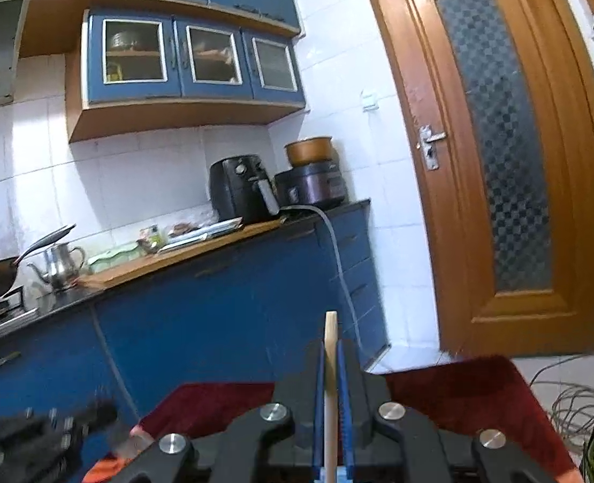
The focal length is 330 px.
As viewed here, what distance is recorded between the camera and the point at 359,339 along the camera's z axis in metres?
1.446

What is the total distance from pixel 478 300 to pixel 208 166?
1.357 meters

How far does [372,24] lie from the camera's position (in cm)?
126.7

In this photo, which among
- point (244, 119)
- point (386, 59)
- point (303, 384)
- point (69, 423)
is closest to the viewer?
point (303, 384)

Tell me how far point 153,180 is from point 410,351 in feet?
4.811

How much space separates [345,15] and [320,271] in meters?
1.249

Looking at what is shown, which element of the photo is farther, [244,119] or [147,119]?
[244,119]

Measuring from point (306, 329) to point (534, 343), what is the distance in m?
0.989

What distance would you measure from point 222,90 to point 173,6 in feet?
1.418

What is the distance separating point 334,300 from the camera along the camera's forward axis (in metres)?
1.313

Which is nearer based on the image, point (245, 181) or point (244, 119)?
point (245, 181)

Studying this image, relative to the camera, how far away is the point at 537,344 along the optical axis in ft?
3.548

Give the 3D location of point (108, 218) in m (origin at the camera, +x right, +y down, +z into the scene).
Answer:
(-0.739, -0.102, 1.137)

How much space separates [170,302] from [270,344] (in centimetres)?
38.6

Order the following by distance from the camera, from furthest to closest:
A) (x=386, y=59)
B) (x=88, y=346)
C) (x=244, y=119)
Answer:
(x=244, y=119), (x=386, y=59), (x=88, y=346)

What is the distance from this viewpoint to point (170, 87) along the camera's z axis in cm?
102.9

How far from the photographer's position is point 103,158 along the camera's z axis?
112.6cm

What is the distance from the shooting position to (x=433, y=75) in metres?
1.107

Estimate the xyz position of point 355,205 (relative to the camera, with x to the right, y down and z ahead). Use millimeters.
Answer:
(258, -161, 1436)

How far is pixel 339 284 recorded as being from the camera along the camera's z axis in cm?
134.8

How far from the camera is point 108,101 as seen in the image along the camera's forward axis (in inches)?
33.95

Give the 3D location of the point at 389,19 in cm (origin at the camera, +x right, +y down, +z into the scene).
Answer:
(36.7, -96.1, 112.9)

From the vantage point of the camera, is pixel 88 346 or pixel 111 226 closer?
pixel 88 346
